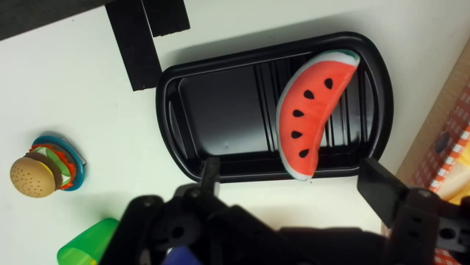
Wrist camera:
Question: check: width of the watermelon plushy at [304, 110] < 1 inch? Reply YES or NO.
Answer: NO

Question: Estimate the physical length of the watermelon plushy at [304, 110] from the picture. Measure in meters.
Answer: 0.126 meters

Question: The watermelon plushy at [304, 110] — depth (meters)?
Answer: 0.259 meters

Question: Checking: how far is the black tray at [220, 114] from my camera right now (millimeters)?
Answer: 338 millimeters

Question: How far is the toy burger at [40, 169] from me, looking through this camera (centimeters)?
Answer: 38.2 centimeters

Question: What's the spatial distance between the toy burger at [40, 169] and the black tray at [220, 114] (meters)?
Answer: 0.271 meters

